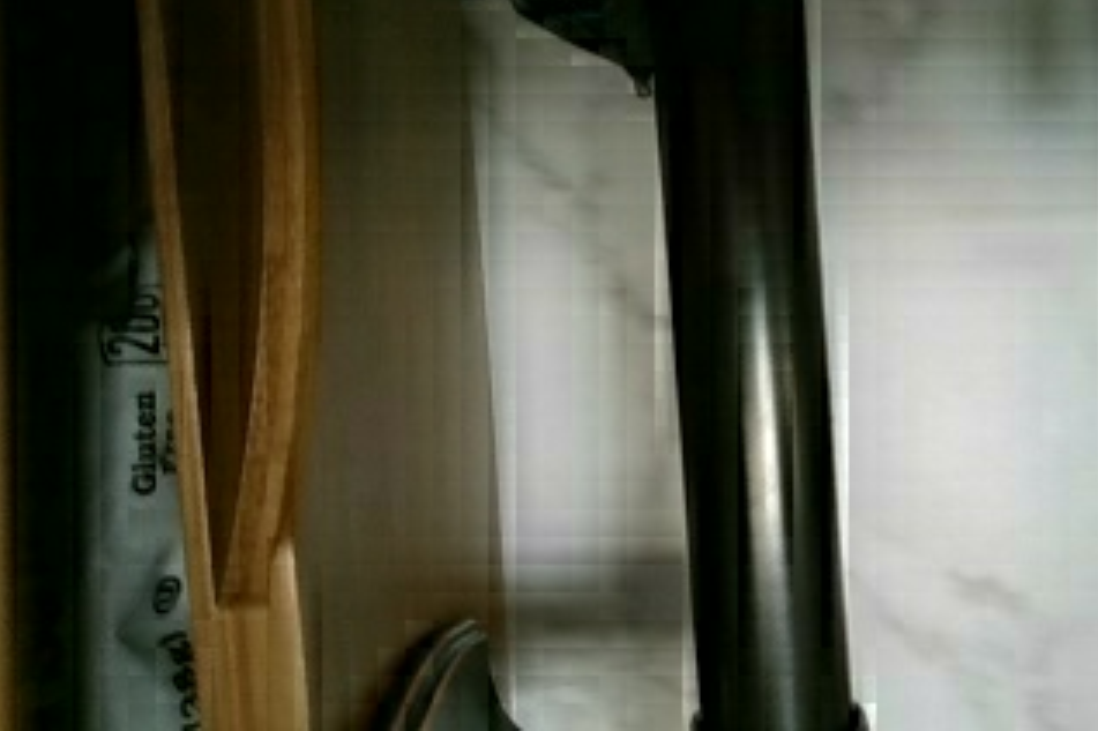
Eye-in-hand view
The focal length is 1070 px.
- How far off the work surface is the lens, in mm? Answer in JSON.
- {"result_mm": 223}
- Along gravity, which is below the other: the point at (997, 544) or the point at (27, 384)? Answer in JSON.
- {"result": "point at (997, 544)"}
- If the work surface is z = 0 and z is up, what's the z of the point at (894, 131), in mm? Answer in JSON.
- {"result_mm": 0}
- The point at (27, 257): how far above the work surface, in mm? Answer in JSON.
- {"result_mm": 122}
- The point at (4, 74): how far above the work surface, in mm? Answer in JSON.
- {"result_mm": 124}
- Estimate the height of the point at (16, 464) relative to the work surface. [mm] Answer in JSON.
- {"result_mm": 125}
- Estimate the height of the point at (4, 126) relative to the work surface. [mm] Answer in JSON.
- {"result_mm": 125}
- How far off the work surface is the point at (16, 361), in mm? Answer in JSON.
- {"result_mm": 124}
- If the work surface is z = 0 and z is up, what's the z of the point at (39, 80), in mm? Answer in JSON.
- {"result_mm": 118}
